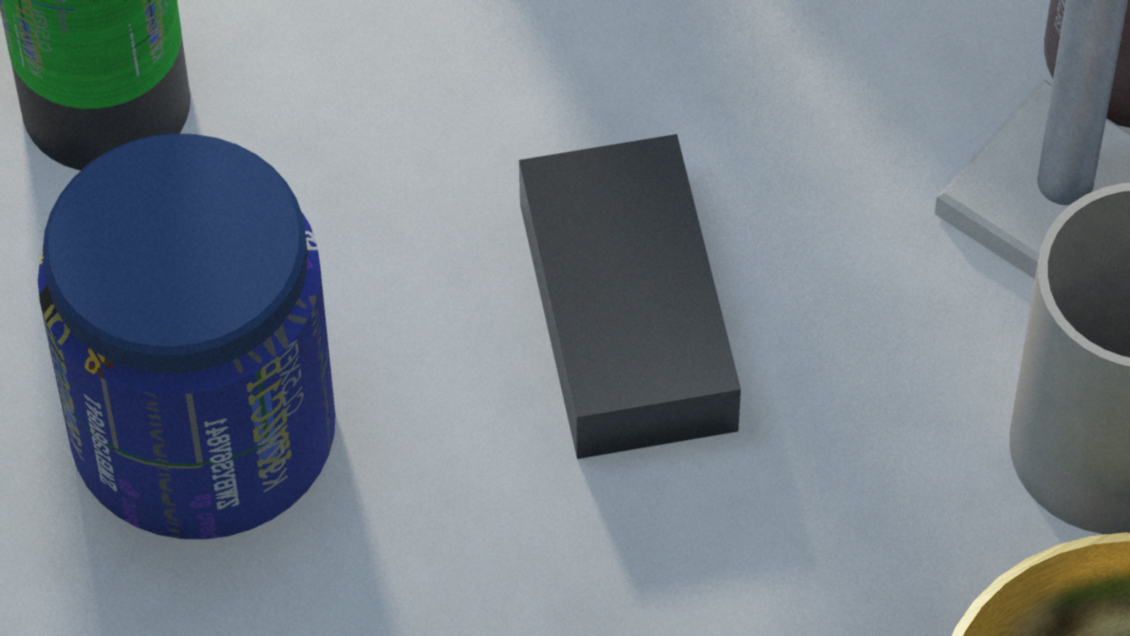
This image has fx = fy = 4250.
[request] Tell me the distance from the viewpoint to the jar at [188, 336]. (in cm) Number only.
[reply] 131
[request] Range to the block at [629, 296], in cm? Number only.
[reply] 143
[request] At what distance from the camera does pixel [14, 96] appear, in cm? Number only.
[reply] 151
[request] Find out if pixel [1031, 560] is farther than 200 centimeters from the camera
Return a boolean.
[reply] False
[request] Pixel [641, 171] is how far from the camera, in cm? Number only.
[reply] 145
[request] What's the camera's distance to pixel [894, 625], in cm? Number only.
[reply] 139
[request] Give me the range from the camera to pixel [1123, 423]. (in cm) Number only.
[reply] 135
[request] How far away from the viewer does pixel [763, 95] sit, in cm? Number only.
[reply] 150
